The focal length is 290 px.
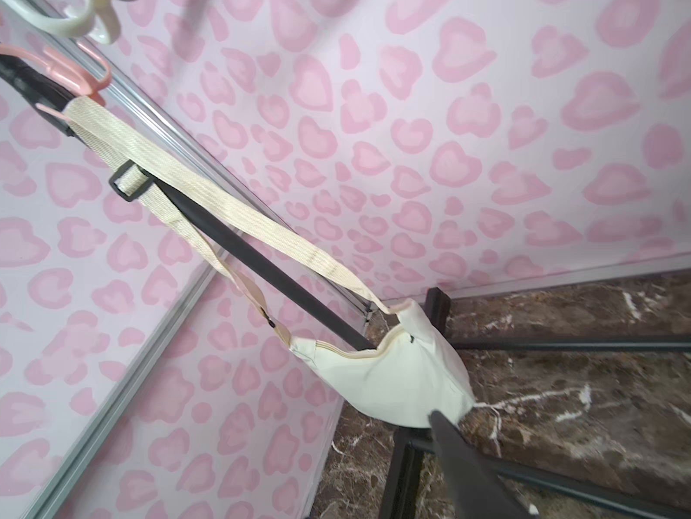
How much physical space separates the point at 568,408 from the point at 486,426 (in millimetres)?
107

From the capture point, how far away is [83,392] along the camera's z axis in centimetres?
45.3

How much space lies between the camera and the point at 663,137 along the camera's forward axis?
1.124ft

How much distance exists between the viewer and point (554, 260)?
49.8 centimetres

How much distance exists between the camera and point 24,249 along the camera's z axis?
0.432 m

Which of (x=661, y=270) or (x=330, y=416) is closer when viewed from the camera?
(x=661, y=270)

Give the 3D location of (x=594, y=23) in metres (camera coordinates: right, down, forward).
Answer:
(0.239, -0.212, 0.296)

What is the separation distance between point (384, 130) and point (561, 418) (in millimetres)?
442

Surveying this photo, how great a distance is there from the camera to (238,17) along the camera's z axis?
407 mm

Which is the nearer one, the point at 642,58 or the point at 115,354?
the point at 642,58

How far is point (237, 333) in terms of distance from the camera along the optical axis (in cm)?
62.4

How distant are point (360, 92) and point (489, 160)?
0.658ft

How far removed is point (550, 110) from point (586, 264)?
0.254 metres

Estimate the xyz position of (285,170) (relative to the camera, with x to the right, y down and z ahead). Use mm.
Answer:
(-118, -162, 565)

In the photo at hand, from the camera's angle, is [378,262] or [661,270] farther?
[378,262]

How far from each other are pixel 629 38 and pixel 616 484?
43.9 centimetres

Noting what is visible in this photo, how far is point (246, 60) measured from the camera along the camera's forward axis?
1.456 ft

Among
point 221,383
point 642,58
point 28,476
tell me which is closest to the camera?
point 642,58

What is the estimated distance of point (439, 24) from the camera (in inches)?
13.54

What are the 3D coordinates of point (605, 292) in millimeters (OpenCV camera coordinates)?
(390, 46, 461)

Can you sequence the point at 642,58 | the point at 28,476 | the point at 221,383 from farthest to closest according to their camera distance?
1. the point at 221,383
2. the point at 28,476
3. the point at 642,58

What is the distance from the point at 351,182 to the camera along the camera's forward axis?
53.4cm

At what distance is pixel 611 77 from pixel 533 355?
0.346 metres
